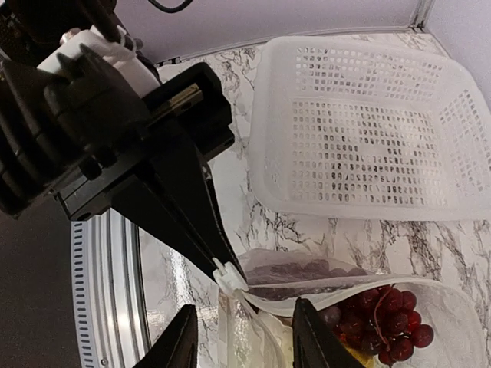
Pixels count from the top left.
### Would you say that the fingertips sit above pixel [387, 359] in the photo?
Yes.

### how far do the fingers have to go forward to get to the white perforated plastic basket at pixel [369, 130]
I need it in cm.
Projected onto the approach axis, the distance from the fingertips to the white perforated plastic basket at pixel [369, 130] comes to 32.1 cm.

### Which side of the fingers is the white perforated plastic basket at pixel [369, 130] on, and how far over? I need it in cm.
The arm's lateral step to align the jaws with the white perforated plastic basket at pixel [369, 130] is 21.0 cm right.

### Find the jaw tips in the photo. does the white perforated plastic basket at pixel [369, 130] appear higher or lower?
The white perforated plastic basket at pixel [369, 130] is higher in the photo.

